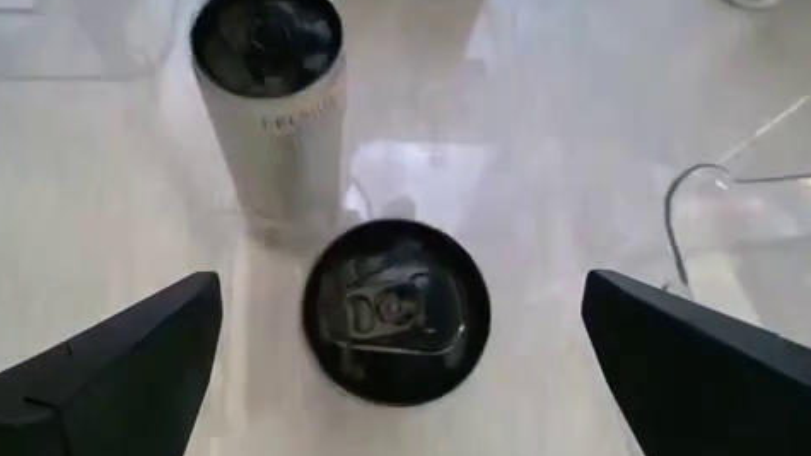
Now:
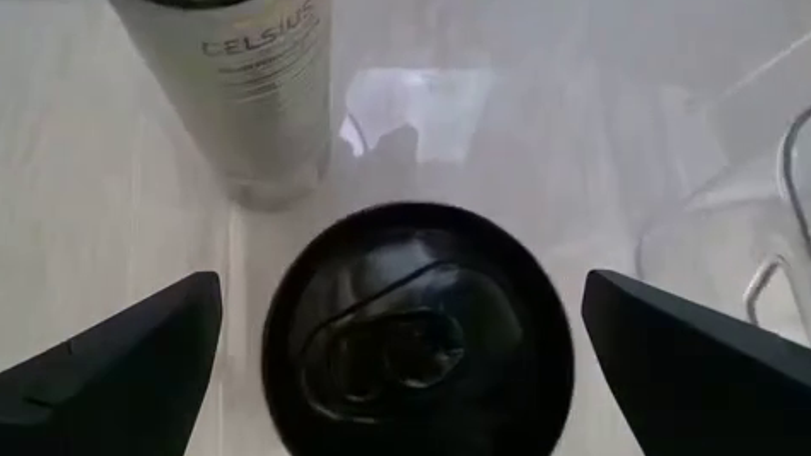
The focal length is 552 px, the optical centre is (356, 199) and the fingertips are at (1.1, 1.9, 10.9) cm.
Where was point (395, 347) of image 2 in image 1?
[385, 304]
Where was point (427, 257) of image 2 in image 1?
[407, 256]
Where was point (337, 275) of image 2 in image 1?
[346, 262]
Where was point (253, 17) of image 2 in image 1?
[296, 104]
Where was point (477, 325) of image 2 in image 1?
[437, 299]
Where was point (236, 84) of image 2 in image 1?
[280, 149]
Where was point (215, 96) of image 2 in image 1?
[266, 157]
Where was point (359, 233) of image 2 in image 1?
[360, 238]
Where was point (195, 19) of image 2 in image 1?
[258, 104]
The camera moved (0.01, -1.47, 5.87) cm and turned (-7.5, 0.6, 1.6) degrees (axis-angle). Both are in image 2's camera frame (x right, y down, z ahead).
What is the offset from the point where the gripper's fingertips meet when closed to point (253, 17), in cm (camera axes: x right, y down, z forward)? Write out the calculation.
Match in image 1: (296, 104)
Lens distortion: small
Corrected for the turn = (296, 104) rotated by (7.5, -0.6, -1.6) degrees = (284, 29)
Parallax in x = 284 - 253 = 31 px
Pixels from centre = 284 - 356 = -72 px
Depth = (focal length × move right - pixels from centre × move ahead) / parallax = (552 × 0.01 - (-72) × 5.87) / 31 = (5.52 - (-422.64)) / 31 = 428.16 / 31 = 13.8 cm
Right of the camera = (x - centre x) × depth / focal length = (253 - 356) × 13.8 / 552 = -2.6 cm
Down from the camera = (y - centre y) × depth / focal length = (17 - 199) × 13.8 / 552 = -4.5 cm
From the fingertips = (right, down, depth) - fingertips = (-2.6, -4.5, 13.8) - (1.1, 1.9, 10.9) = (-3.7, -6.4, 2.9) cm
If I closed now, would that point be between the fingertips? no
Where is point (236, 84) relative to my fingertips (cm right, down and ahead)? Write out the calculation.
Match in image 1: (280, 149)
Lens distortion: small
Corrected for the turn = (280, 149) rotated by (7.5, -0.6, -1.6) degrees = (270, 77)
Parallax in x = 270 - 236 = 34 px
Pixels from centre = 270 - 356 = -86 px
Depth = (focal length × move right - pixels from centre × move ahead) / parallax = (552 × 0.01 - (-86) × 5.87) / 34 = (5.52 - (-504.82)) / 34 = 510.34 / 34 = 15.0 cm
Right of the camera = (x - centre x) × depth / focal length = (236 - 356) × 15.0 / 552 = -3.3 cm
Down from the camera = (y - centre y) × depth / focal length = (84 - 199) × 15.0 / 552 = -3.1 cm
From the fingertips = (right, down, depth) - fingertips = (-3.3, -3.1, 15.0) - (1.1, 1.9, 10.9) = (-4.4, -5.0, 4.1) cm
If I closed now, would that point be between the fingertips? no
